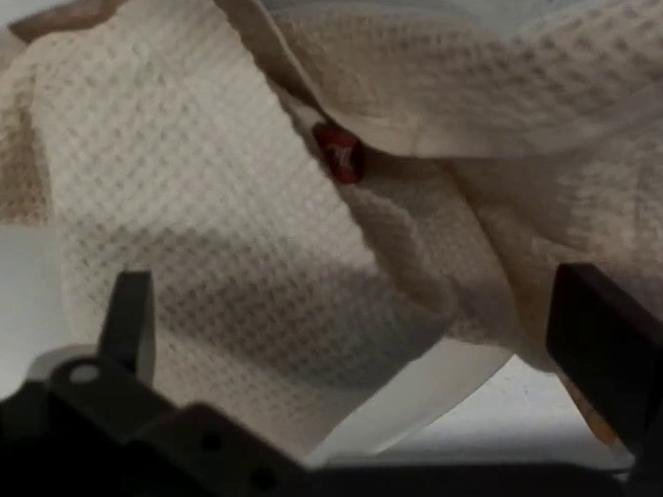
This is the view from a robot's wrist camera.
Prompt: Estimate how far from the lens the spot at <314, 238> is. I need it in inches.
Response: 6 in, roughly.

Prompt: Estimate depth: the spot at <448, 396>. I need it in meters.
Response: 0.24 m or so.

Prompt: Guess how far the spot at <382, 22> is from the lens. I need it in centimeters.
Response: It's 15 cm away.

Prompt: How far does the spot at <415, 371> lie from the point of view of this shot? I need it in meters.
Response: Maybe 0.23 m.

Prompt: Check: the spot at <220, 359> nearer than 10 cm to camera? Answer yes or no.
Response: no

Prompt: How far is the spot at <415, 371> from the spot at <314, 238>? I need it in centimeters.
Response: Somewhere around 9 cm.

